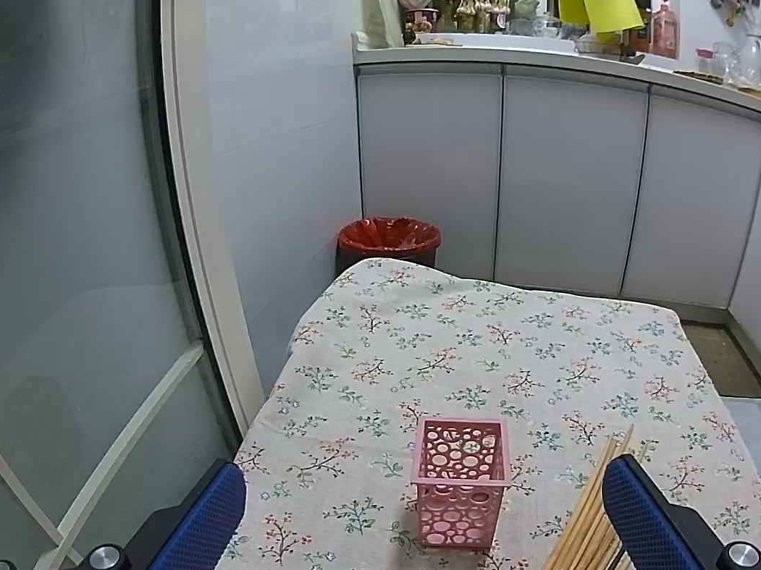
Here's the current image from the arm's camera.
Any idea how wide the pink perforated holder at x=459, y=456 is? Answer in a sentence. Side to side, the width of the pink perforated holder at x=459, y=456 is about 7.3 cm.
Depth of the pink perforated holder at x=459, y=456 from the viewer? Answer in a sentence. Looking through the camera, the pink perforated holder at x=459, y=456 is about 40.8 cm away.
